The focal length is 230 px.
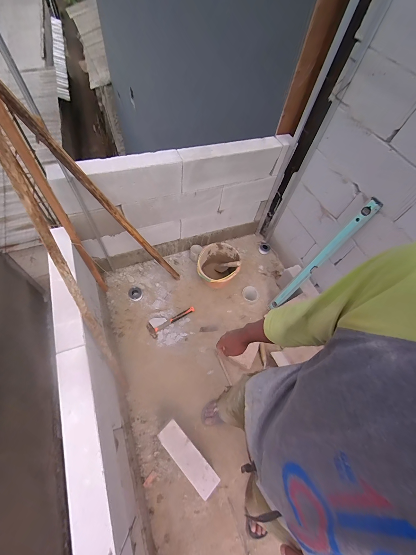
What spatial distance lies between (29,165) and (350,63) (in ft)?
4.208

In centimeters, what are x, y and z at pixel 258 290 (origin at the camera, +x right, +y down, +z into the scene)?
(38.7, 9.8, 180.3)

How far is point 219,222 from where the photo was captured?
1.726m

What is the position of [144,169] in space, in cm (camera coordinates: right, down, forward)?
(-30.2, -51.2, 111.0)

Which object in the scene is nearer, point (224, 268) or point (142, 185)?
point (142, 185)

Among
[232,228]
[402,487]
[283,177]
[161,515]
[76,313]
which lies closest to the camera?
[402,487]

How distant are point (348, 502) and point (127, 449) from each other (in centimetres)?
109.5

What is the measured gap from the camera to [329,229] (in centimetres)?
141.6

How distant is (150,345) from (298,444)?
50.11 inches

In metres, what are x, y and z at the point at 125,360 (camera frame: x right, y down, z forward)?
(-0.486, 0.484, 1.372)

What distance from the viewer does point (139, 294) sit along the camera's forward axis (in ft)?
5.302

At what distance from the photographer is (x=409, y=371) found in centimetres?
19.8

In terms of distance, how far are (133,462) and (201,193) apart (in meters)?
1.416

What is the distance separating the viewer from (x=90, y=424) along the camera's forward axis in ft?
2.480

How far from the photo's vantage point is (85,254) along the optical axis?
1.232 m

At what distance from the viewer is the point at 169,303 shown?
164.4 centimetres

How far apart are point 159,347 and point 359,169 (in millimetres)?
1439

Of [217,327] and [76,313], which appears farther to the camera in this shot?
[217,327]

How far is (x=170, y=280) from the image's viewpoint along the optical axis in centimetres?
173.7

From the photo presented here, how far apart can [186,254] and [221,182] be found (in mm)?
638

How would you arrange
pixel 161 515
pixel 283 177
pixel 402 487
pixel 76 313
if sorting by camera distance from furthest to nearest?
1. pixel 283 177
2. pixel 161 515
3. pixel 76 313
4. pixel 402 487

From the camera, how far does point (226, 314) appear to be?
64.08 inches

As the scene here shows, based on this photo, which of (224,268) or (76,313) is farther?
(224,268)
